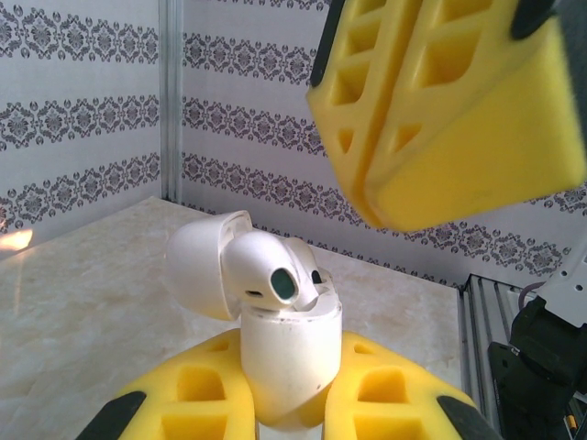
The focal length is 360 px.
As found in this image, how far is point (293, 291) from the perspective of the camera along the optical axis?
0.070 m

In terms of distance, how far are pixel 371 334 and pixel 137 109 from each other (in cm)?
65.6

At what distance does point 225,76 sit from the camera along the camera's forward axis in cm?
78.2

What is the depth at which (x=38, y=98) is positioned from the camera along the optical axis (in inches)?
22.87

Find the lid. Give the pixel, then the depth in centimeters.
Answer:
(197, 266), 7.5 centimeters

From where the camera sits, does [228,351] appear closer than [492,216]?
Yes

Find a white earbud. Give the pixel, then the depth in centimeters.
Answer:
[268,272], 6.7 centimeters

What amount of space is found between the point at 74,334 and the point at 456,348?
524mm

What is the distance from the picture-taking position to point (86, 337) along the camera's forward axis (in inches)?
17.85

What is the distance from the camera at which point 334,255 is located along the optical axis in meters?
0.732

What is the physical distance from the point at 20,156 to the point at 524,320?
754 mm

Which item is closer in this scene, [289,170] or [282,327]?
[282,327]

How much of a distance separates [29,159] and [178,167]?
35.2cm

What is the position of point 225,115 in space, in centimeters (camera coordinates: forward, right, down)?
(81.4, -14.0, -24.4)

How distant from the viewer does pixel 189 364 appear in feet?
0.260

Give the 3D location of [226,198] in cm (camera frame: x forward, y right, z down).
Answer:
(89.2, -15.1, -6.0)

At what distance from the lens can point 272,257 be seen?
0.069m

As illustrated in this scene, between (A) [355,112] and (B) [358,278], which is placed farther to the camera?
(B) [358,278]

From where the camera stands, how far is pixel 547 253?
0.659 metres

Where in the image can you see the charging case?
(289, 353)

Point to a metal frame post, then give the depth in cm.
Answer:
[170,101], 83.3 cm
